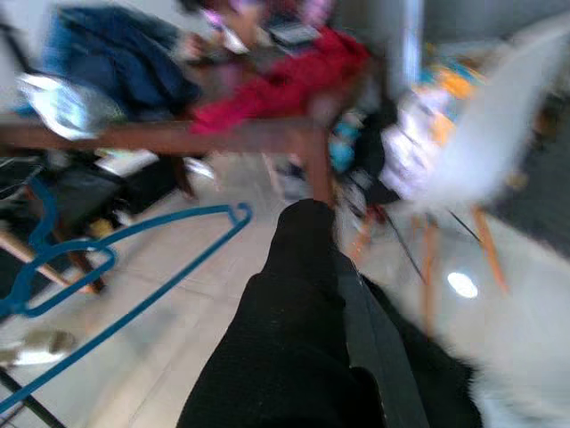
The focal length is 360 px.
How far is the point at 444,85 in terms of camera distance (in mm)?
712

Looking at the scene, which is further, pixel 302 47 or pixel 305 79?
pixel 302 47

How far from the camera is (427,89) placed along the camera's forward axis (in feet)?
2.307

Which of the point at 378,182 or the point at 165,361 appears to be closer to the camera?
the point at 378,182

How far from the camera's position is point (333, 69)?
0.758 meters

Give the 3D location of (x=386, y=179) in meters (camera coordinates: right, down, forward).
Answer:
(0.198, -0.057, 0.701)

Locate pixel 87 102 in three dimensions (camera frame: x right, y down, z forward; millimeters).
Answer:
(-358, -193, 661)

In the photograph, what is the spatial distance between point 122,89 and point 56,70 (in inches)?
4.19

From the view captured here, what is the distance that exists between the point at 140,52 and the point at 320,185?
1.437 feet

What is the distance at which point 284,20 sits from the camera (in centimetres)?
142.6

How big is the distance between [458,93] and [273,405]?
0.721 m

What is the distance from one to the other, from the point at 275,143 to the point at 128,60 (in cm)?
32.7

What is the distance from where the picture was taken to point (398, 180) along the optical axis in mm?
683

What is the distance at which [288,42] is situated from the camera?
37.45 inches

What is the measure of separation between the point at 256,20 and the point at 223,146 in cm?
78.6

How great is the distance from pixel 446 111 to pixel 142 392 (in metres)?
1.089

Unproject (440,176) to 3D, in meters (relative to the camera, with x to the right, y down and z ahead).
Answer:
(0.283, -0.058, 0.657)

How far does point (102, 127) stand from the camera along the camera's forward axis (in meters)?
0.712

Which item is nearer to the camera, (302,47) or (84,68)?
(84,68)

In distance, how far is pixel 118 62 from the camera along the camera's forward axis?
2.185 ft

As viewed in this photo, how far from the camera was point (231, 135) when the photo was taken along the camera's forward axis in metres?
0.615
